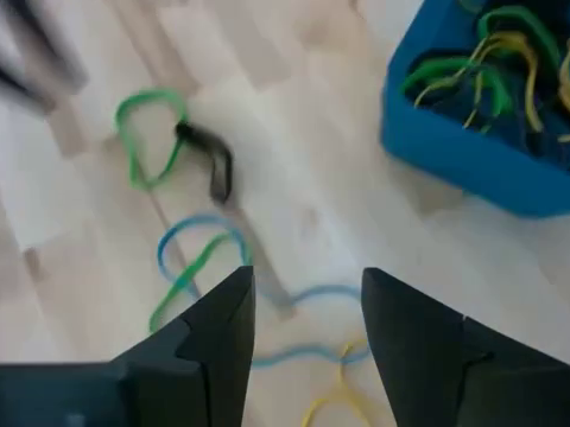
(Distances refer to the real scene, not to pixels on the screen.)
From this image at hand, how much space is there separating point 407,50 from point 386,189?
0.077 m

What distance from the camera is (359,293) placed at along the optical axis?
0.708ft

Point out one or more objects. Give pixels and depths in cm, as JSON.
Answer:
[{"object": "teal bin", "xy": [462, 160], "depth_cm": 19.3}]

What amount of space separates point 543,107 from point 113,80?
10.48 inches

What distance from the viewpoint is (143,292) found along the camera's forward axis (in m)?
0.219

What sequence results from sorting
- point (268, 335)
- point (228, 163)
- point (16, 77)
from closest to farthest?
point (16, 77) < point (268, 335) < point (228, 163)

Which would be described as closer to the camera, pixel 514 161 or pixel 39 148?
pixel 514 161

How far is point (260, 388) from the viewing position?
8.04 inches

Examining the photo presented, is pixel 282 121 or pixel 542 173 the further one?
pixel 282 121

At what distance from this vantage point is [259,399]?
20.3 centimetres

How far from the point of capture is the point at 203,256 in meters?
0.224

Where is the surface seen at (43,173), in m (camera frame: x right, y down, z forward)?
(-0.155, -0.026, 0.241)

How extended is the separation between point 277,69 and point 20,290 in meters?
0.210

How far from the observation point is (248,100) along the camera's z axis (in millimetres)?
250

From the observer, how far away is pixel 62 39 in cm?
26.8

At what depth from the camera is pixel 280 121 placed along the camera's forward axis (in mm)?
246

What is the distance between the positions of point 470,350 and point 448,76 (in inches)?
7.93

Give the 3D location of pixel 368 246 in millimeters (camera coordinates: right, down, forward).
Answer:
(48, 19, 223)
